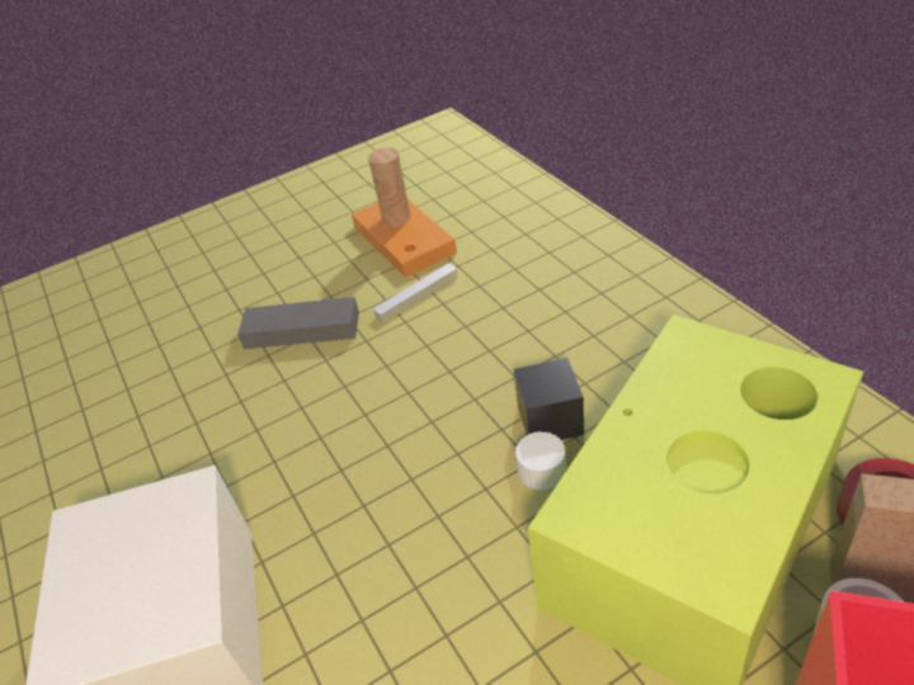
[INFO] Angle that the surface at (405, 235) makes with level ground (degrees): 0
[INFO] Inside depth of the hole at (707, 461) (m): 0.007
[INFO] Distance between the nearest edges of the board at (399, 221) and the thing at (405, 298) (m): 0.017
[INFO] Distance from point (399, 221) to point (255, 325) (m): 0.148
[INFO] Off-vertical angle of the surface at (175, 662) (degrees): 1
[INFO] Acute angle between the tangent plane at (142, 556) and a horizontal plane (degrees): 0
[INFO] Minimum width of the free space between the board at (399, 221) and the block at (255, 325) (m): 0.049
